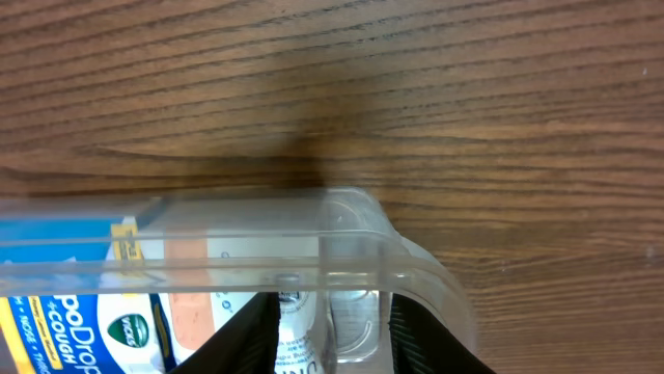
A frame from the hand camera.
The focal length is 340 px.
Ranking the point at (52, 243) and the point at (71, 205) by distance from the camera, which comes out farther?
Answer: The point at (71, 205)
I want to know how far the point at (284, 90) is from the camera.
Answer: Around 6.3 inches
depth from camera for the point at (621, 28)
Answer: Around 5.9 inches
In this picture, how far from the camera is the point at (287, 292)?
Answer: Around 5.3 inches
